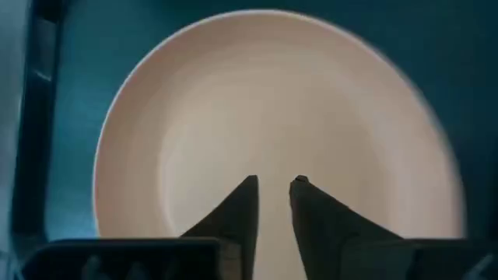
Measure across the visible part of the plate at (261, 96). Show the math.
Real size: about 20.7 cm
Opposite edges: (99, 144), (447, 144)
Size in pixels = 447 - 99 = 348 px
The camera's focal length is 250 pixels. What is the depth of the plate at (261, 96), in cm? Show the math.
Depth = focal length * real size / size in pixels = 250 * 20.7 / 348 = 14.9 cm
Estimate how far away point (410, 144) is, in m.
0.128
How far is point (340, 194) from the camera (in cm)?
14.2
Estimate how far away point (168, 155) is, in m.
0.185
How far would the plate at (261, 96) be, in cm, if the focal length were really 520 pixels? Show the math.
Depth = focal length * real size / size in pixels = 520 * 20.7 / 348 = 30.9 cm
